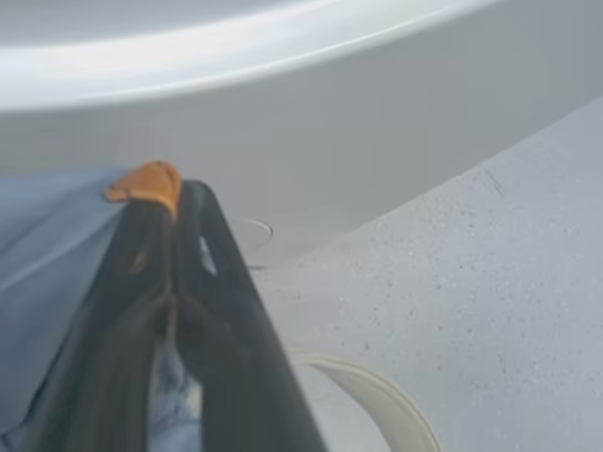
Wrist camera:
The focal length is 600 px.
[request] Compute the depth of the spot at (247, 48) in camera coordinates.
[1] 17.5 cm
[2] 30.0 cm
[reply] 1
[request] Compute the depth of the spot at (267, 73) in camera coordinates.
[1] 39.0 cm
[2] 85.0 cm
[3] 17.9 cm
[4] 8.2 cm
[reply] 3
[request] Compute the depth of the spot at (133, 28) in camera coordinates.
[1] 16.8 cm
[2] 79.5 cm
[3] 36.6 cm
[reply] 1
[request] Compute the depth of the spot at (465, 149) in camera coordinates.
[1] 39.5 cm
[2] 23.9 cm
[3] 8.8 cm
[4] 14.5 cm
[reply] 2
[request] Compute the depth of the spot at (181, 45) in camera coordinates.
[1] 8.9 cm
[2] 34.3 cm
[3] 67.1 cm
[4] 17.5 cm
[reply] 4
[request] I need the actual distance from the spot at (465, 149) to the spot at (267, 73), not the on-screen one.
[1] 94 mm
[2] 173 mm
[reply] 1
